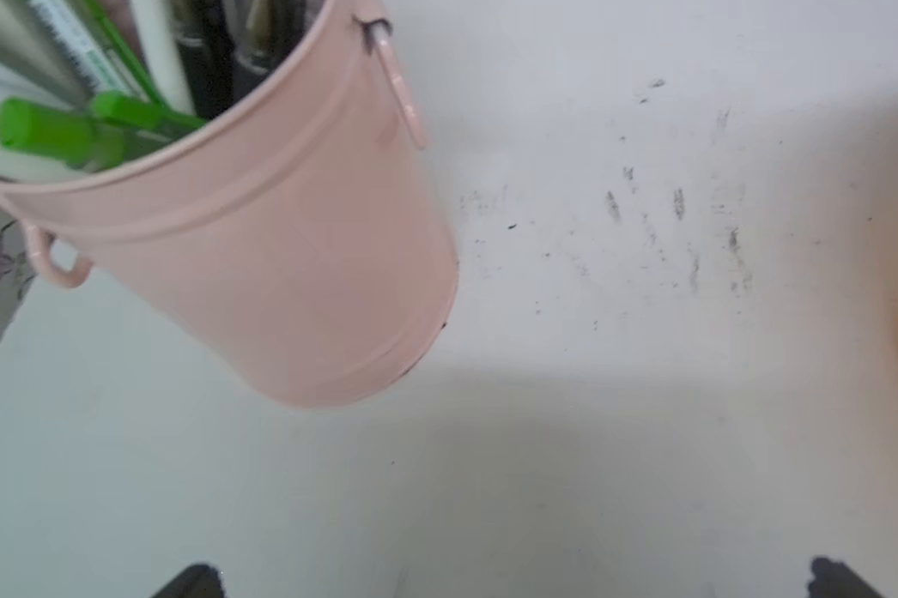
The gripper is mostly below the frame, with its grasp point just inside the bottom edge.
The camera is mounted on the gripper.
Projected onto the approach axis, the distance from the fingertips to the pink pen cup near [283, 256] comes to 67 mm.
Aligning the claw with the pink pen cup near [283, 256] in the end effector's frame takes 60 mm left and 25 mm up.
